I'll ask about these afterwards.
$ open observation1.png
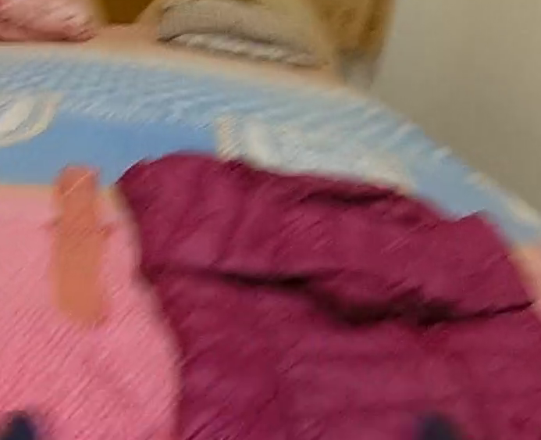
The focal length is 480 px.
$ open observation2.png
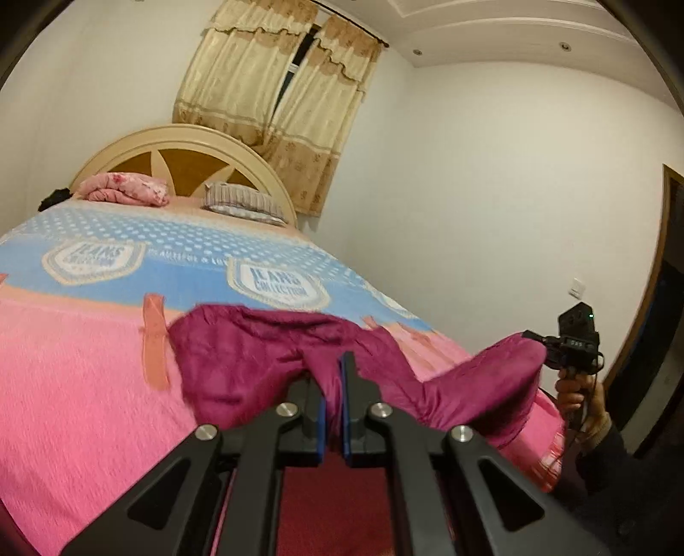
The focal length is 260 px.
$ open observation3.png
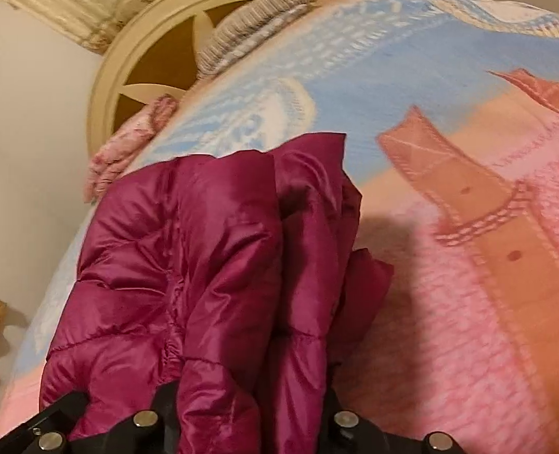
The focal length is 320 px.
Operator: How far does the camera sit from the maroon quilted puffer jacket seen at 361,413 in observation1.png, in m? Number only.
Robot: 0.279
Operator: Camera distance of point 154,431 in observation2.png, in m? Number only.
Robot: 0.222
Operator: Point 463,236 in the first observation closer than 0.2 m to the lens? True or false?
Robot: False
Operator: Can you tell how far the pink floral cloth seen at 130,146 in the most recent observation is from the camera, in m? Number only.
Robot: 1.187
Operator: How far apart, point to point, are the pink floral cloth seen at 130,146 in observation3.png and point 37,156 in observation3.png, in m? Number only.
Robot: 1.158
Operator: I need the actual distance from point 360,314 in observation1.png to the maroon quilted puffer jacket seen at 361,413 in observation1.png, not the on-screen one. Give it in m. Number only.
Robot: 0.091
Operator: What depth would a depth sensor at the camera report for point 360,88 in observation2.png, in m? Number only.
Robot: 1.732
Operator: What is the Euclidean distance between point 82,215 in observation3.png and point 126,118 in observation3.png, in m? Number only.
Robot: 0.881
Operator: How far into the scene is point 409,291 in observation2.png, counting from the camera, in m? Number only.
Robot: 1.892
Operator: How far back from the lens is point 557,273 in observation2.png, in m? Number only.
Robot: 1.015
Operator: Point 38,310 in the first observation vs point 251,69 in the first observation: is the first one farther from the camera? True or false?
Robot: False
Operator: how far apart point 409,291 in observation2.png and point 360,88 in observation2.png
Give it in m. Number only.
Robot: 1.765
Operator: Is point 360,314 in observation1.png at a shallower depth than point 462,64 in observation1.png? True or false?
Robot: True
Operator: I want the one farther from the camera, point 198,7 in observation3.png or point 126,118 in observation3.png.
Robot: point 126,118 in observation3.png
